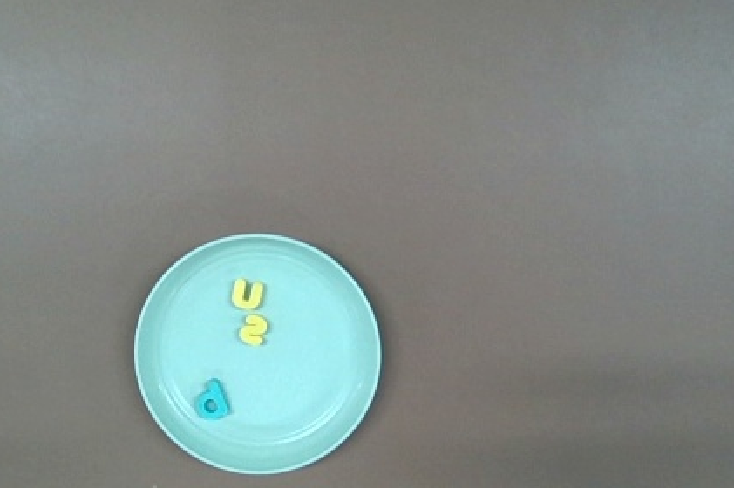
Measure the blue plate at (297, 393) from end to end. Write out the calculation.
Actual span ≈ 20.0 cm
Endpoints: (135, 353), (380, 353)
Span in pixels = 380 − 135 = 245 px
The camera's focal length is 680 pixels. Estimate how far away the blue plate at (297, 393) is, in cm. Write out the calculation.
Depth = focal length × actual span / span in pixels = 680 × 20.0 / 245 = 55.5 cm
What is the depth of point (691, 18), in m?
0.53
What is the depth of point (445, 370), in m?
0.57
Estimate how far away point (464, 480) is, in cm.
58.4
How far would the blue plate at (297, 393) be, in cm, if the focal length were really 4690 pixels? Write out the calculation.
Depth = focal length × actual span / span in pixels = 4690 × 20.0 / 245 = 382.9 cm
